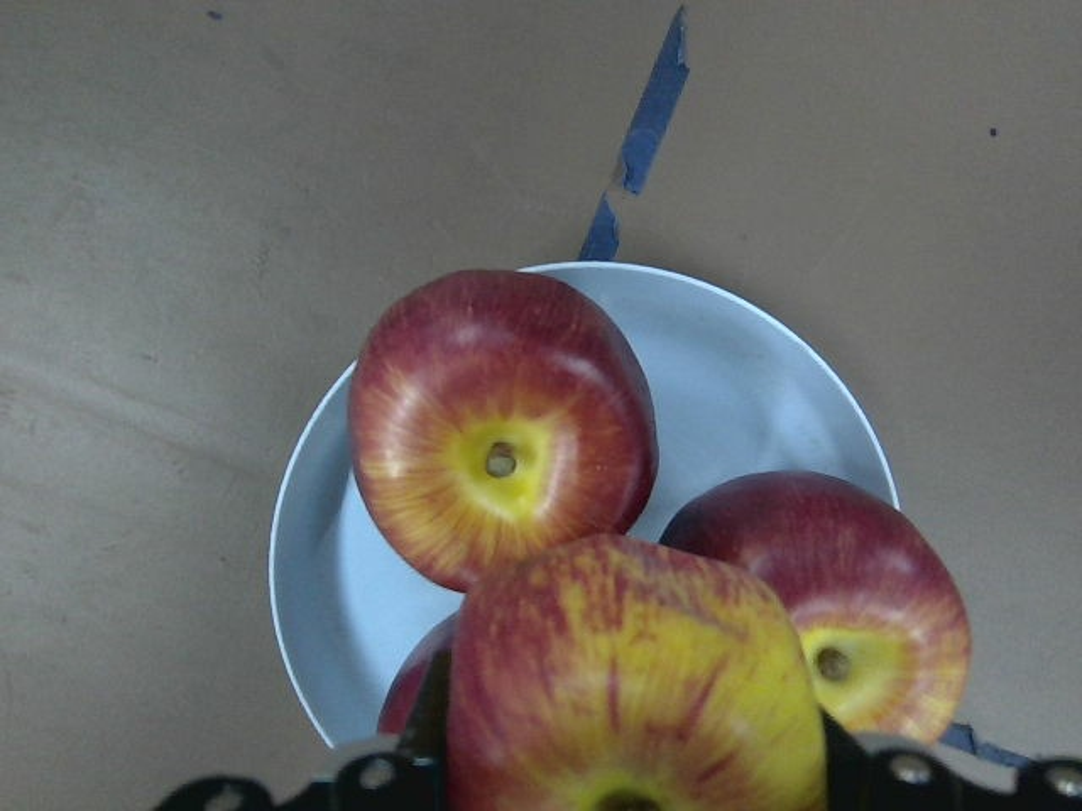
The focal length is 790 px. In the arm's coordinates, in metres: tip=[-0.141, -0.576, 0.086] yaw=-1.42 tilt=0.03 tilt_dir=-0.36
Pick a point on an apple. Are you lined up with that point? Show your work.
Apple: pixel (869, 595)
Spot straight below the gripper: (581, 574)
Error right in the image ≈ 0.062 m
Error up in the image ≈ 0.013 m (measured in the arm's xy plane; from this camera angle, the point appears below the landing spot)
Image right, in the arm's axes = (cos(yaw), sin(yaw)) = (cos(-1.42), sin(-1.42)) = (0.150, -0.989)
Image up, in the arm's axes = (-sin(yaw), cos(yaw)) = (0.989, 0.150)
Move = error right × image right + error up × image up = 0.062 × (0.150, -0.989) + 0.013 × (0.989, 0.150) = (0.022, -0.059) m
Goal = tip + move = (-0.141, -0.576) + (0.022, -0.059) = (-0.119, -0.635) m
Length of the move = √(0.022² + (-0.059)²) = 0.063 m
Lined up (within 0.02 m)? 0.063 ≥ 0.02, so no
